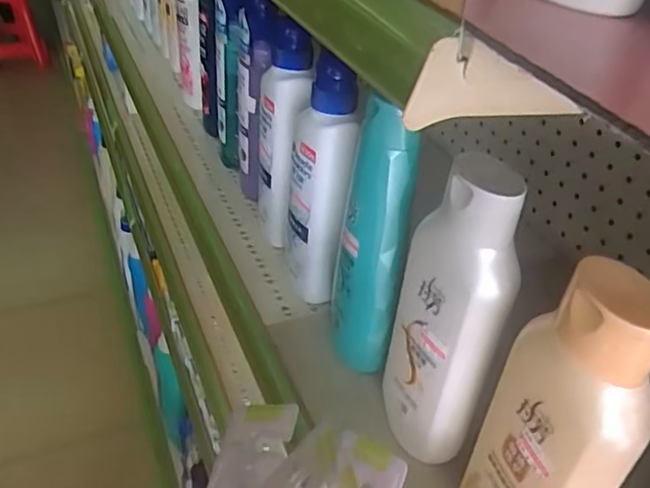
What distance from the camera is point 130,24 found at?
1184mm

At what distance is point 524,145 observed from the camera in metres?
0.670

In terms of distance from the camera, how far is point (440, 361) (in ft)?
1.155

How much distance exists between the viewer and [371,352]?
45.5 centimetres

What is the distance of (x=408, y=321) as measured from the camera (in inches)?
14.68

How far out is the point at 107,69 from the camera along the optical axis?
1.494 metres

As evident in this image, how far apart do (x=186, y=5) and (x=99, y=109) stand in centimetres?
113.2

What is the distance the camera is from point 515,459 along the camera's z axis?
0.300 metres

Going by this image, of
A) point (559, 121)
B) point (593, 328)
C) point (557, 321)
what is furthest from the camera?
point (559, 121)

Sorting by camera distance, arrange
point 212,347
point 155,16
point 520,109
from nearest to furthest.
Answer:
1. point 520,109
2. point 212,347
3. point 155,16

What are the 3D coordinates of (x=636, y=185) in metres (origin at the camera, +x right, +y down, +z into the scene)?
(0.293, -0.055, 0.546)

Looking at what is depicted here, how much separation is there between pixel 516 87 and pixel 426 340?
7.68 inches

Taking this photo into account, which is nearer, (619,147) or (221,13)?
(619,147)

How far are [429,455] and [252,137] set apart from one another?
364 millimetres

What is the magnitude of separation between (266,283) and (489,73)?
1.316 ft

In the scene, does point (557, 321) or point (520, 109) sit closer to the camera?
point (520, 109)

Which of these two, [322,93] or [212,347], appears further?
[212,347]

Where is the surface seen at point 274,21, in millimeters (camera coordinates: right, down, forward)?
(-45, -199, 536)

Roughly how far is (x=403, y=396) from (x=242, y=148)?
1.133ft

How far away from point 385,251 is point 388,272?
0.017 meters

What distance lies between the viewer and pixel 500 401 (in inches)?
12.16

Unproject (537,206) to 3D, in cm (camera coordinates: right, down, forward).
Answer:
(24.5, -4.3, 67.4)

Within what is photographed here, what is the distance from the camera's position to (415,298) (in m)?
0.362
